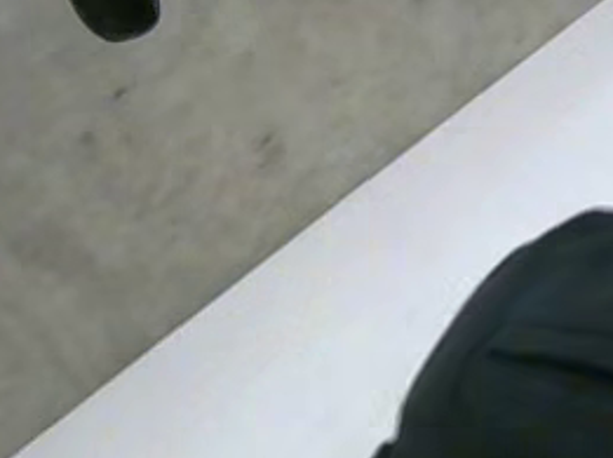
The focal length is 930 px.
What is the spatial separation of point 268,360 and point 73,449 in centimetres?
15.0

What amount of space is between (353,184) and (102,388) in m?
0.260

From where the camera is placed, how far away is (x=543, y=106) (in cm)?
71.0

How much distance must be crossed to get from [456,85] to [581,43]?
0.121 m

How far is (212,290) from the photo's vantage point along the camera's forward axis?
748mm

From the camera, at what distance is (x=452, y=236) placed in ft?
1.922

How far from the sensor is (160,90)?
0.723 meters

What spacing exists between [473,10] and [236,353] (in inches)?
16.50

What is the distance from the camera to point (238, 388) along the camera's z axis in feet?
1.844

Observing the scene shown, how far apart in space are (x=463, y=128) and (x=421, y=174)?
3.10 inches

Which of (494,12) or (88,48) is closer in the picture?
(88,48)

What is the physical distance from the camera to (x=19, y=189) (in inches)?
26.94

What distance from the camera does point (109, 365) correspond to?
0.716 metres

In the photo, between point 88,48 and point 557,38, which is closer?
point 88,48

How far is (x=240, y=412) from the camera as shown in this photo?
1.751 feet

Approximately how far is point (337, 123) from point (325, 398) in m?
0.350

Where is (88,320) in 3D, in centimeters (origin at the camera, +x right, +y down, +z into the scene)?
(-15.4, 6.7, 70.8)

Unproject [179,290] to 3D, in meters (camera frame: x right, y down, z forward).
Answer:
(-0.094, 0.047, 0.737)

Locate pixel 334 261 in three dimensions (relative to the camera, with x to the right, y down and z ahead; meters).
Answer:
(0.022, 0.023, 0.664)

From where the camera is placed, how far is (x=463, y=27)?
84.5 cm
